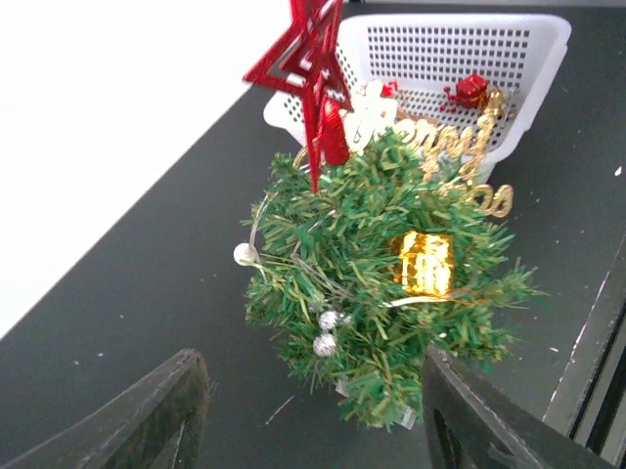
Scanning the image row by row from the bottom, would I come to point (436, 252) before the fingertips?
no

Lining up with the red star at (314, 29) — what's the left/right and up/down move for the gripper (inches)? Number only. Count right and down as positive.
(-0.1, -3.1)

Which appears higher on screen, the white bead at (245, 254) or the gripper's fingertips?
the white bead at (245, 254)

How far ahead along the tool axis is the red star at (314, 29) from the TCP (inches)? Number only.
3.0

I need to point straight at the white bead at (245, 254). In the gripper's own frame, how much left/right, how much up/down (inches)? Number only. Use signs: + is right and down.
(-1.9, 2.0)

